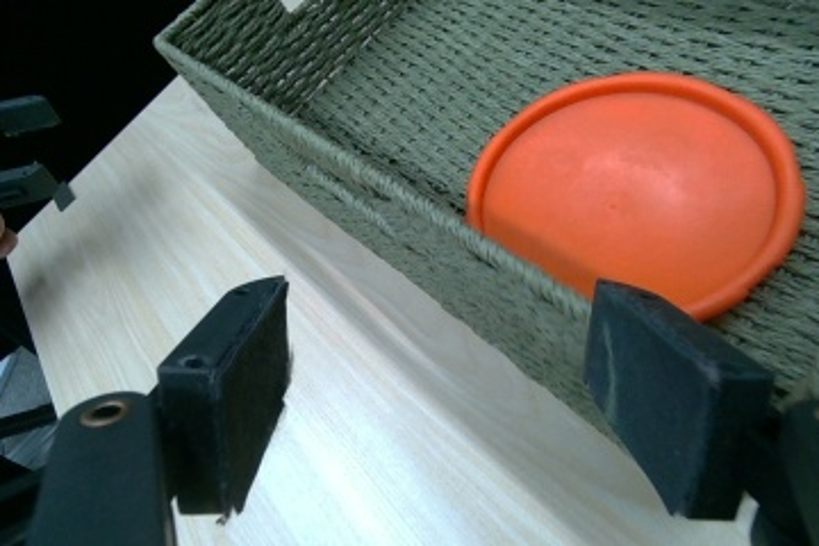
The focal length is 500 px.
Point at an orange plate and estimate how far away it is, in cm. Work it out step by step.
Pixel: (638, 185)
Edges: (521, 112), (777, 265)
Size in pixels = √((777 - 521)² + (265 - 112)²) = 298 px
True size ≈ 14.3 cm
Depth = focal length × true size / size in pixels = 500 × 14.3 / 298 = 24.0 cm
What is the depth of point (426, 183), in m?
0.322
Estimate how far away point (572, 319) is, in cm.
13.0
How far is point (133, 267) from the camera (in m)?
0.425
